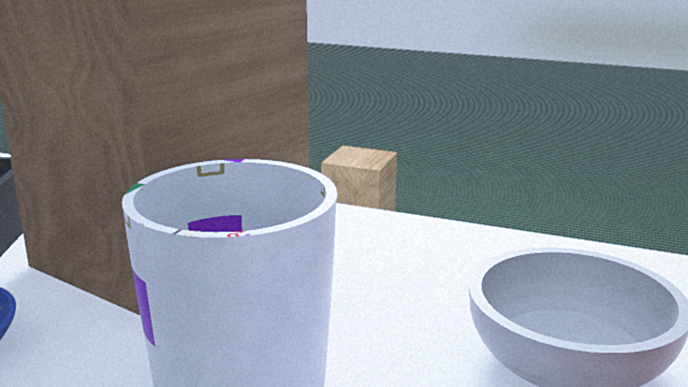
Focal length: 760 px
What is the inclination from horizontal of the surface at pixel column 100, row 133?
~90°
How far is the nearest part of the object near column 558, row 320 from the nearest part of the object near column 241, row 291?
~0.053 meters
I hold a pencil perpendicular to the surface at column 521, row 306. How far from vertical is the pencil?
~50°
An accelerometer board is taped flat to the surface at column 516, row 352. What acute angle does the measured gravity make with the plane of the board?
~10°
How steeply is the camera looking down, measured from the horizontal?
~21°
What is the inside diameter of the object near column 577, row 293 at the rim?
~0.072 meters
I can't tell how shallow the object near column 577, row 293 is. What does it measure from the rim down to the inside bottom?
~0.023 meters
